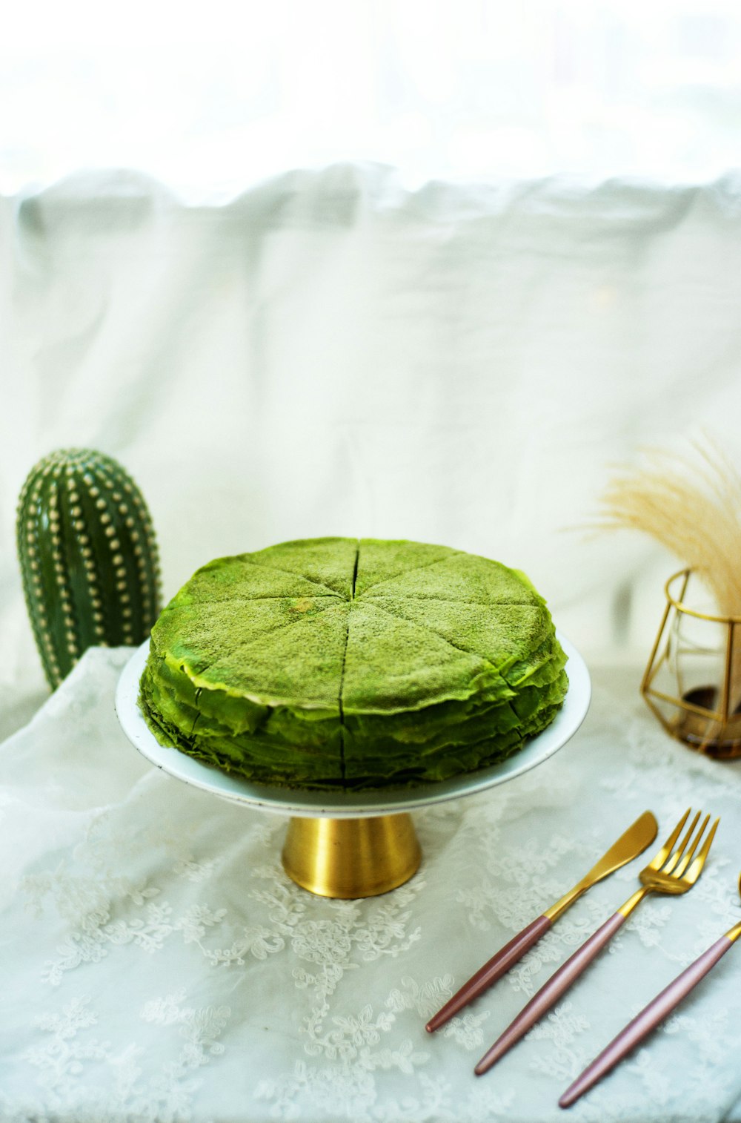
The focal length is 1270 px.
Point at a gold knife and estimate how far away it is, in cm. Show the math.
Location: (548, 917)
Endpoints: (427, 1031), (653, 819)
Apparent size = √((653 − 427)² + (1031 − 819)²) = 310 px
Physical size ≈ 13.5 cm
Depth = focal length × physical size ÷ apparent size = 1270 × 13.5 ÷ 310 = 55.3 cm
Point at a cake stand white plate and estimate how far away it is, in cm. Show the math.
Location: (364, 797)
Endpoints: (139, 751), (573, 733)
Apparent size = √((573 − 139)² + (751 − 733)²) = 434 px
Physical size ≈ 17.6 cm
Depth = focal length × physical size ÷ apparent size = 1270 × 17.6 ÷ 434 = 51.5 cm
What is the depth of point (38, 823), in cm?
59.7
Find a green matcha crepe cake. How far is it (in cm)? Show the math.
Location: (354, 663)
Endpoints: (146, 670), (563, 659)
Apparent size = √((563 − 146)² + (670 − 659)²) = 417 px
Physical size ≈ 17.6 cm
Depth = focal length × physical size ÷ apparent size = 1270 × 17.6 ÷ 417 = 53.6 cm
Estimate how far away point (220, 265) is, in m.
0.742
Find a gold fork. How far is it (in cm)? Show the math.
Location: (651, 880)
Endpoints: (476, 1075), (716, 819)
Apparent size = √((716 − 476)² + (1075 − 819)²) = 351 px
Physical size ≈ 15.2 cm
Depth = focal length × physical size ÷ apparent size = 1270 × 15.2 ÷ 351 = 55.0 cm
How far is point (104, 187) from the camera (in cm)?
72.1
